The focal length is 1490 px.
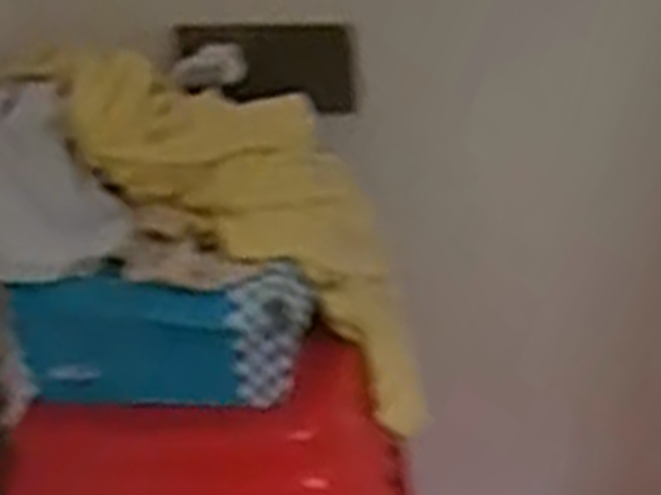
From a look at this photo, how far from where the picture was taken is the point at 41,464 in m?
1.226

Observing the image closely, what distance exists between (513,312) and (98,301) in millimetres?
681

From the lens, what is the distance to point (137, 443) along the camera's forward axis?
122.2cm

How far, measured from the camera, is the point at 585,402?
5.489ft

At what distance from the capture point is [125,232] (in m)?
1.231

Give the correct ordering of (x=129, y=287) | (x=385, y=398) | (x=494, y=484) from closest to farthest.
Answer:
(x=129, y=287), (x=385, y=398), (x=494, y=484)

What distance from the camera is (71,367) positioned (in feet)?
3.899

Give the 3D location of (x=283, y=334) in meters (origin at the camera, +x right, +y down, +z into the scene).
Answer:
(-0.037, 0.069, 1.182)

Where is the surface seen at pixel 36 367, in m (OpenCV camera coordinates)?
(-0.237, 0.096, 1.190)

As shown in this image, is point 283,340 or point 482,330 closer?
point 283,340

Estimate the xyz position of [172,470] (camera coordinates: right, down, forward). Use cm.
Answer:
(-13.1, 18.5, 122.4)

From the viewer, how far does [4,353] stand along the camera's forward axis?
47.82 inches

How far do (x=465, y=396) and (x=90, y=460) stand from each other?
0.556 meters

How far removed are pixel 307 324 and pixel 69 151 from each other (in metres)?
0.241

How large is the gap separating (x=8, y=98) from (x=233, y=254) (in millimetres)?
221

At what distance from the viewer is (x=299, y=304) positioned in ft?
3.862

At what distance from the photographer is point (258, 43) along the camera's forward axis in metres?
1.354

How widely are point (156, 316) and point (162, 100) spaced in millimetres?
201

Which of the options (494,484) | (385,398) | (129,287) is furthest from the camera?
(494,484)

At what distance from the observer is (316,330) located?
1255 mm

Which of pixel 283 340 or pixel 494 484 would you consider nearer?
pixel 283 340

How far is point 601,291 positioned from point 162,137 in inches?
26.66

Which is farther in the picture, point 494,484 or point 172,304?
point 494,484
